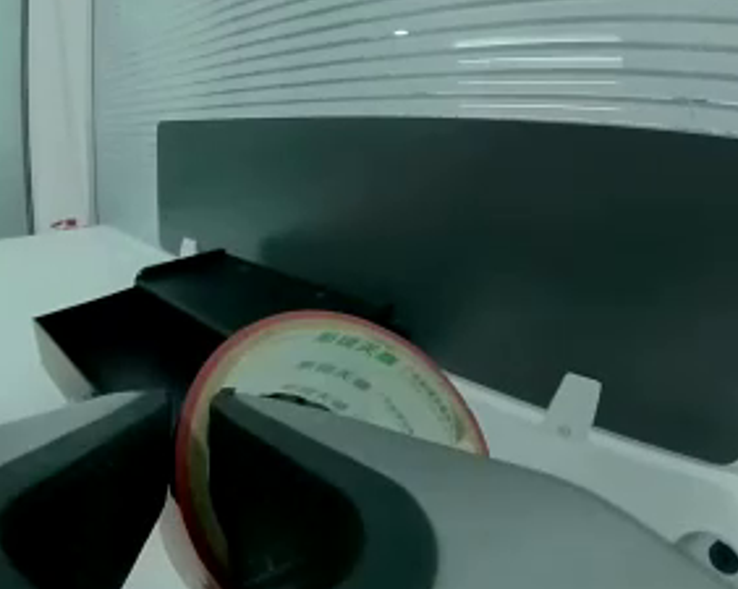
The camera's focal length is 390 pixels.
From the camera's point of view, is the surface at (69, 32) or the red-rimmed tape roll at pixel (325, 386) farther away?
The surface at (69, 32)

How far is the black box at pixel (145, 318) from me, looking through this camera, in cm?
~39.5 cm

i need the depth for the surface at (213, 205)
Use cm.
~52.8 cm

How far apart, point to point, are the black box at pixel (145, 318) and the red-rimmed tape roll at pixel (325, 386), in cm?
~34.0 cm

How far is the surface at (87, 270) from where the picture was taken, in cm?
~53.2 cm

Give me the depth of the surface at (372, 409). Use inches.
~5.8 in

